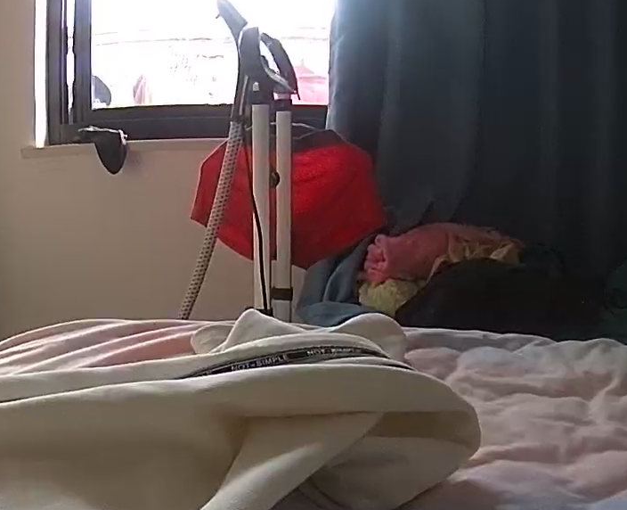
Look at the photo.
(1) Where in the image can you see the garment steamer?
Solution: (265, 174)
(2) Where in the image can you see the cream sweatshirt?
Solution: (96, 459)
